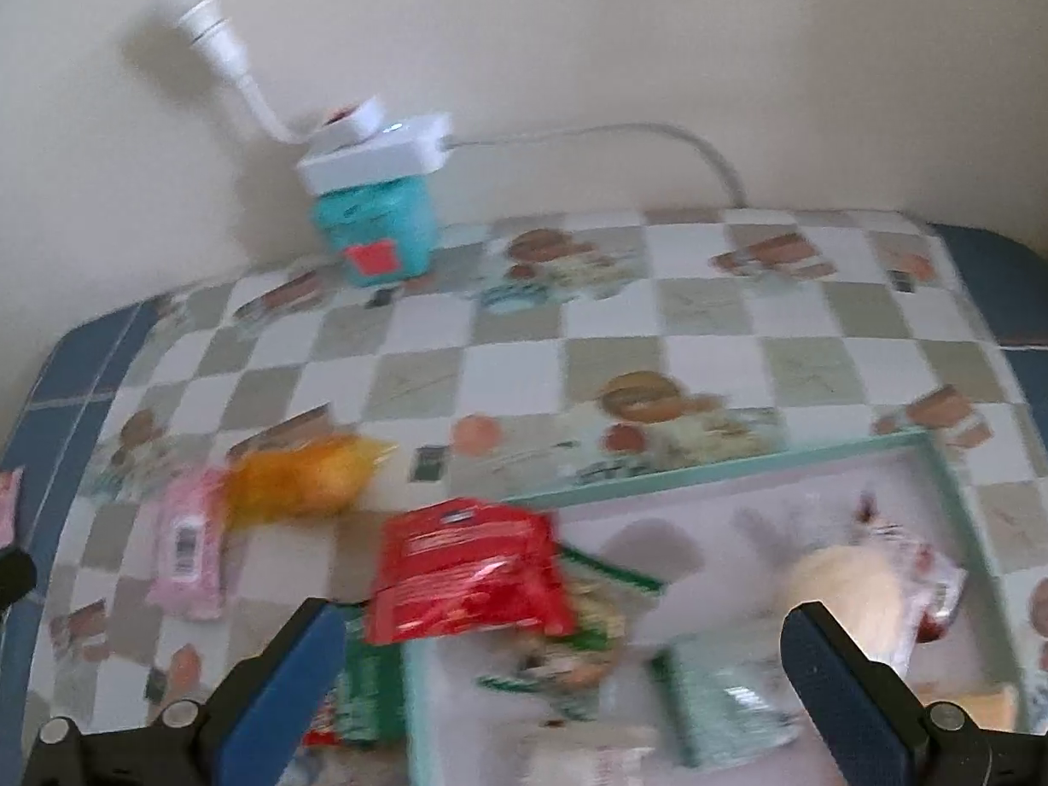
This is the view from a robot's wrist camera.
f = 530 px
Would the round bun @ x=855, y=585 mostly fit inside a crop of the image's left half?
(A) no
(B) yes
(A)
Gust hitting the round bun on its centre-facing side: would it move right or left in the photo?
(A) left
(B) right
(B)
